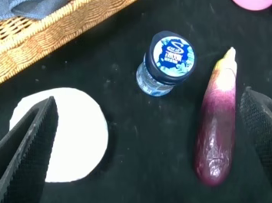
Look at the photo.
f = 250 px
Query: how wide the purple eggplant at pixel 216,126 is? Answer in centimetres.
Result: 3.6 centimetres
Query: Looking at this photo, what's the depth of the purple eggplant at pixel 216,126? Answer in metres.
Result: 0.269 metres
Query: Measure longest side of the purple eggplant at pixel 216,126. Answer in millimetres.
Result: 161 millimetres
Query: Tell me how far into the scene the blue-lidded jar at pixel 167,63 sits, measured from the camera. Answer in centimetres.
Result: 22.8 centimetres
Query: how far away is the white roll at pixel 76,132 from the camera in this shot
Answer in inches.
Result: 10.6 inches
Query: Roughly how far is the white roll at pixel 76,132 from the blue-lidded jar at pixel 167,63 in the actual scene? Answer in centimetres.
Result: 12.2 centimetres
